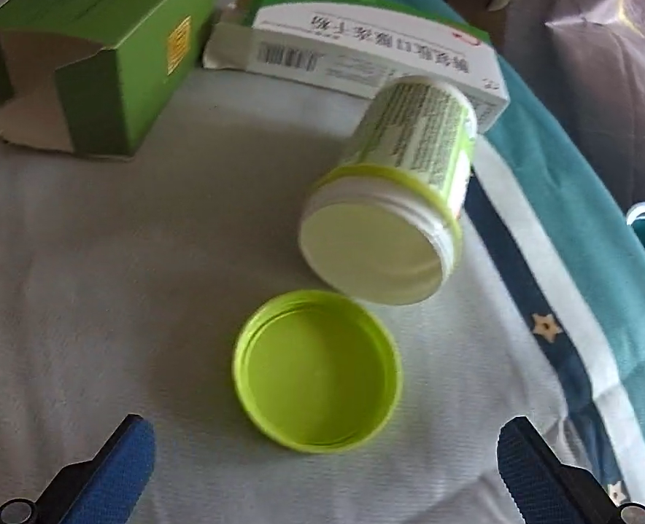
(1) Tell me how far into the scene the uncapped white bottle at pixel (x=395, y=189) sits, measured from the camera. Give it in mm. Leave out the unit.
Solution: 131
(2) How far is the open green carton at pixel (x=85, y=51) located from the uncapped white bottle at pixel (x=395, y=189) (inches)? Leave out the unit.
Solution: 4.6
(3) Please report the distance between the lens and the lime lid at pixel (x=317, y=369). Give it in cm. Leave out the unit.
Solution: 15.3
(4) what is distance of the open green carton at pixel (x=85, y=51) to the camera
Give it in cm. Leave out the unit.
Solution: 12.9
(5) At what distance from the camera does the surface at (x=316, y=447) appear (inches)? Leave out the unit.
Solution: 5.2
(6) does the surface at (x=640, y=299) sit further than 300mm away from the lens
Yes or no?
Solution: No
